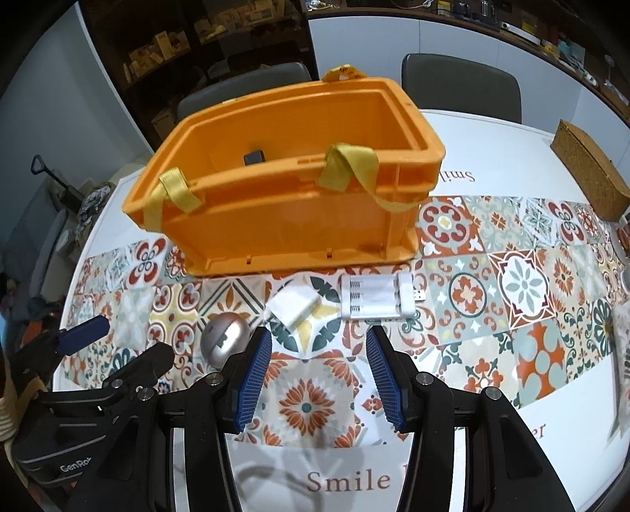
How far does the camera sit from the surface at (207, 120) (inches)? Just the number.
10.4
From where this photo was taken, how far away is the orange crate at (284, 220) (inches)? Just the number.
8.3
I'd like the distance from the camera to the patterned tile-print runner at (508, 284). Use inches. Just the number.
9.0
